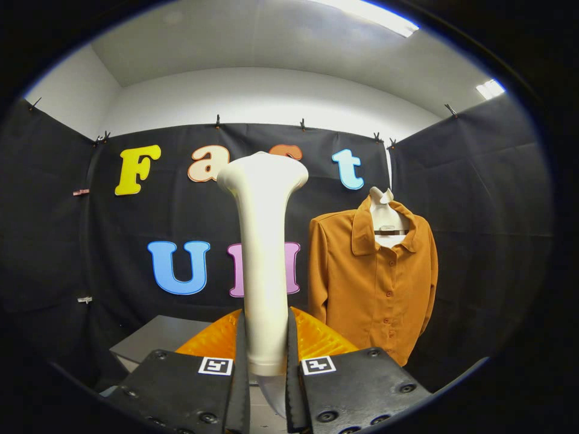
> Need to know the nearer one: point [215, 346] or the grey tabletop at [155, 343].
Point [215, 346] is closer to the camera.
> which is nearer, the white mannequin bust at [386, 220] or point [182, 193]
That's the white mannequin bust at [386, 220].
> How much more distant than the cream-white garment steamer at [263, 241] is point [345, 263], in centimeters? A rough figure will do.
Just about 31 cm.
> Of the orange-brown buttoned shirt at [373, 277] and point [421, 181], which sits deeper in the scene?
That would be point [421, 181].
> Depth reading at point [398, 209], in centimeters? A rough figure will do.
About 51 cm from the camera.
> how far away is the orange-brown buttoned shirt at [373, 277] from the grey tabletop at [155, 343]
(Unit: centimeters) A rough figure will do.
Straight line: 61 cm.
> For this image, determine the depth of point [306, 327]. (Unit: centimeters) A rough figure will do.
The depth is 10 cm.
